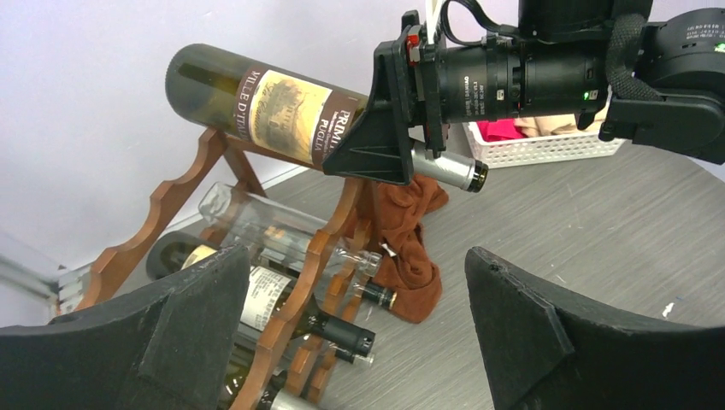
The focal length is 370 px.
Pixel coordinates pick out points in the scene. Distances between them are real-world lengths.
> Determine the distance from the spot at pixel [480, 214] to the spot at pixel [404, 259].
0.177 m.
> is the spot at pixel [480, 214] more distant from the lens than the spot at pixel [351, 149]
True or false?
True.
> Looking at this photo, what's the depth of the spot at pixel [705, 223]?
0.620 m.
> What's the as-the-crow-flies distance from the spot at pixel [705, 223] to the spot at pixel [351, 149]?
0.681 m.
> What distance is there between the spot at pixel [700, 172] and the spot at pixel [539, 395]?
0.842 m.
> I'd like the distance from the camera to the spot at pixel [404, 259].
0.598 m.
